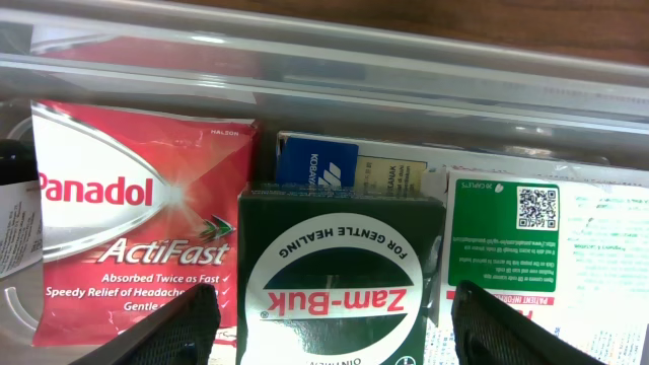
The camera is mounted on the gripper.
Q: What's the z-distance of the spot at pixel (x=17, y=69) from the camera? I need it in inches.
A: 5.2 in or so.
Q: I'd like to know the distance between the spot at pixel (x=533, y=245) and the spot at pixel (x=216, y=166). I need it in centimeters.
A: approx 10.5 cm
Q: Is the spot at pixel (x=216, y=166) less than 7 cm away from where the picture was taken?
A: no
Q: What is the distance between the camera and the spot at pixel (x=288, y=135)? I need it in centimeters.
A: That's 11.8 cm.
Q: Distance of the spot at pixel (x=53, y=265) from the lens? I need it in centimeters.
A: The spot at pixel (x=53, y=265) sits about 10.4 cm away.
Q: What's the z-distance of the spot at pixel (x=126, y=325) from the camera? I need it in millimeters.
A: 110 mm from the camera.
